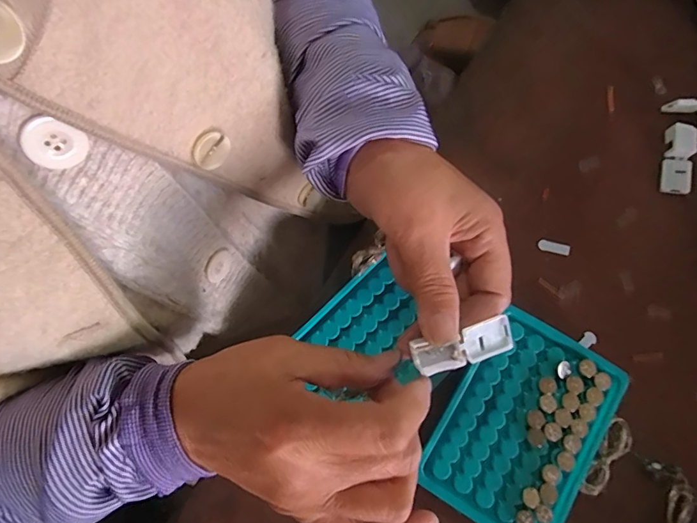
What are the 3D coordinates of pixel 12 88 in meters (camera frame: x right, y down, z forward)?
(-0.130, -0.067, 0.167)

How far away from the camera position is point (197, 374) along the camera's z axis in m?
0.22

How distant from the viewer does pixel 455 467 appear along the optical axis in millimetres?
282

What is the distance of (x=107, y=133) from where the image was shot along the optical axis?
0.20 m

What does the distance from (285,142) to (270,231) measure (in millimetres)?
96

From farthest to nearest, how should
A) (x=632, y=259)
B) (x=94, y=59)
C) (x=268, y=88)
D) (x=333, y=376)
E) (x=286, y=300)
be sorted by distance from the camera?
(x=286, y=300)
(x=632, y=259)
(x=268, y=88)
(x=333, y=376)
(x=94, y=59)

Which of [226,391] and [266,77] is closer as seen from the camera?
[226,391]

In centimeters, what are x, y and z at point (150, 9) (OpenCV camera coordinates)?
(-8.5, -10.9, 18.6)

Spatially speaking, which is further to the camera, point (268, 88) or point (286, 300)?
point (286, 300)

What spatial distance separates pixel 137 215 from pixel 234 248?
93mm

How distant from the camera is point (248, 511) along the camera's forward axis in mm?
296

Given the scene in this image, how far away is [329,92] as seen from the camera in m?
0.24

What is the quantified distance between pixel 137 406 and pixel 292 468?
0.09 meters

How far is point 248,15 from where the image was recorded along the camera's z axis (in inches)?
8.54

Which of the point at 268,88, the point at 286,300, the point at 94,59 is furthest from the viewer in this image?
the point at 286,300

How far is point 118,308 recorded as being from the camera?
225 mm

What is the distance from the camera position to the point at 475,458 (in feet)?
0.93

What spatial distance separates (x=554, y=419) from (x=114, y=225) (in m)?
0.29

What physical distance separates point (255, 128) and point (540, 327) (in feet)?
0.75

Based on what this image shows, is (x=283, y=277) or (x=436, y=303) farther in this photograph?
(x=283, y=277)

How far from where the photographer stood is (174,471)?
0.732ft

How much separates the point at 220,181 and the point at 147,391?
0.12 metres

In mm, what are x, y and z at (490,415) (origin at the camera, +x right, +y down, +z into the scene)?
(95, 102, 287)
